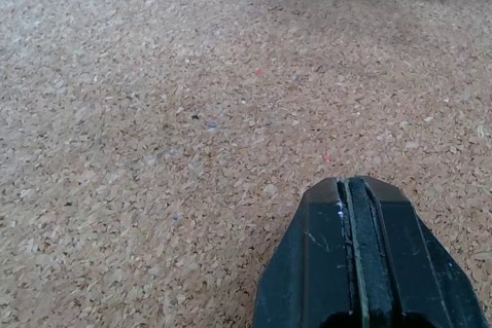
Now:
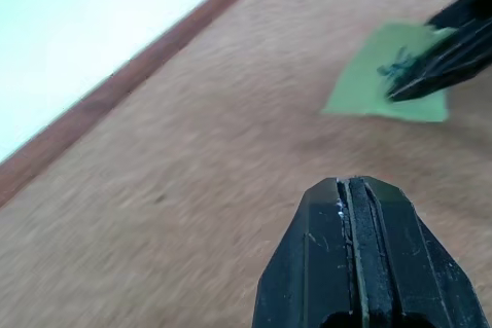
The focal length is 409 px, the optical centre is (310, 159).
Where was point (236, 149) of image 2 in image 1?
[79, 40]
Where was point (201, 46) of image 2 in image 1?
out of view
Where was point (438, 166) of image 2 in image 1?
[334, 63]
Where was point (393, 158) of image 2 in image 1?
[278, 53]
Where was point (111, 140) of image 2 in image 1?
out of view
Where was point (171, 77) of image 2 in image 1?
out of view
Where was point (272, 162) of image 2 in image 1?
[119, 55]
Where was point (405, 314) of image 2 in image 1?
on the gripper
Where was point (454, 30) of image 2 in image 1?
out of view
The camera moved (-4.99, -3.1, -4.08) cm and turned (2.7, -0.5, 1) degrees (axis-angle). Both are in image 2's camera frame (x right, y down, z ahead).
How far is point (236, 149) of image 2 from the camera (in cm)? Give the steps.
Match in image 1: (79, 40)
Lens distortion: small
Without the rotation = (79, 40) rotated by (-2.7, 0.5, -1) degrees = (85, 65)
Shift in x = 85 - 236 = -151 px
Pixels from centre = 85 - 310 = -225 px
Depth = (focal length * move right - pixels from centre * move ahead) / shift = (409 * (-4.99) - (-225) * (-4.08)) / (-151) = (-2040.91 - 918) / (-151) = -2958.91 / (-151) = 19.6 cm
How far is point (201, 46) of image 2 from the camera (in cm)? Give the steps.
Match in image 1: out of view, so can't triangulate
Estimated depth ≈ 25.0 cm
